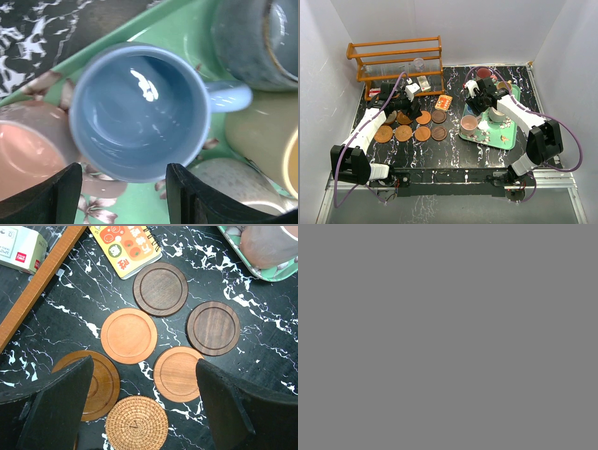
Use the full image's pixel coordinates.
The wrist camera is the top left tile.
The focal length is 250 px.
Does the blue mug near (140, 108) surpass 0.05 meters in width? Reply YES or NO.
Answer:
YES
